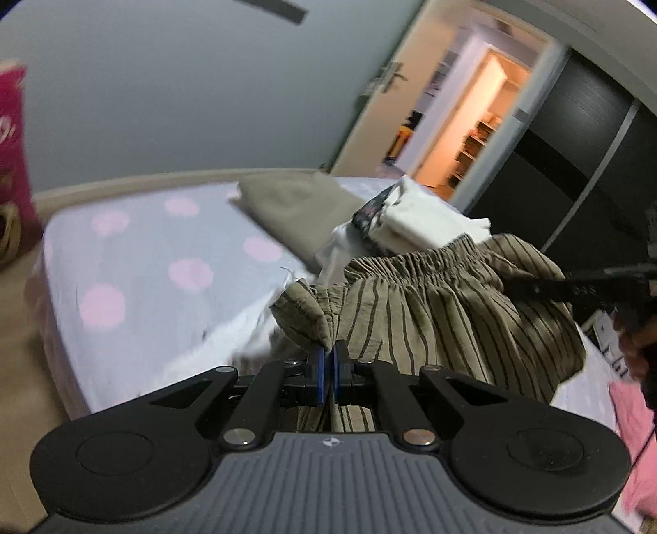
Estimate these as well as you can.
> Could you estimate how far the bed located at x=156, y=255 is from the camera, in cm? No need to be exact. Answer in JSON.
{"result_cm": 43}
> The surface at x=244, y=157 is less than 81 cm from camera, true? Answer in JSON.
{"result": false}
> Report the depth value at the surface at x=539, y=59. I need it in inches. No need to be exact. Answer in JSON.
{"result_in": 60}
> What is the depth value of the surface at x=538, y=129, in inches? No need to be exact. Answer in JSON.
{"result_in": 70}
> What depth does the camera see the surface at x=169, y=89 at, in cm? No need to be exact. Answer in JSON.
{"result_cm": 101}
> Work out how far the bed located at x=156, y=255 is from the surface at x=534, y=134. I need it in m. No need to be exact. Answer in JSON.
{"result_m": 2.51}
